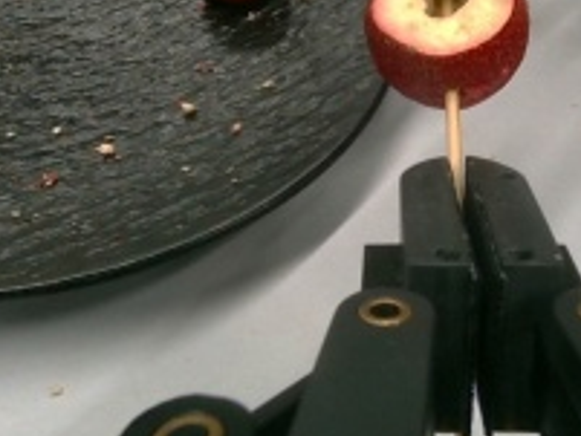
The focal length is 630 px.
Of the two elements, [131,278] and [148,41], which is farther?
[148,41]

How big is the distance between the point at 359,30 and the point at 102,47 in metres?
0.084

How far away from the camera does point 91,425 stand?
0.490 feet

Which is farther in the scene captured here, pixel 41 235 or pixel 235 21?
pixel 235 21

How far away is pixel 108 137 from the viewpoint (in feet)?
0.615

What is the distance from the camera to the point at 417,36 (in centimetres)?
9.3

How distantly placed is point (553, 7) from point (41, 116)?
19.1cm

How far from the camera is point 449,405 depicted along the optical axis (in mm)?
77

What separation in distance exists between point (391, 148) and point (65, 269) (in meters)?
0.099

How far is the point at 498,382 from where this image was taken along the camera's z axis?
2.99 inches

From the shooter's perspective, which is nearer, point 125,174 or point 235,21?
point 125,174

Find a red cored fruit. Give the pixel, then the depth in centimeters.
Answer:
(446, 21), 9.2 centimeters

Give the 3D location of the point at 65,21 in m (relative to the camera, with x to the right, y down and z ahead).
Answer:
(-0.075, -0.067, 0.223)

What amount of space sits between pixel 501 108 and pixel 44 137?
14.1 centimetres

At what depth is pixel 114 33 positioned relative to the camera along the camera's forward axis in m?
0.218

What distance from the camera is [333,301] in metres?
0.164

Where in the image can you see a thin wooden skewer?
(452, 125)

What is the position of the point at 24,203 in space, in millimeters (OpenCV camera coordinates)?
(-65, -4, 170)

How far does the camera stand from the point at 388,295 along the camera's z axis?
0.239ft
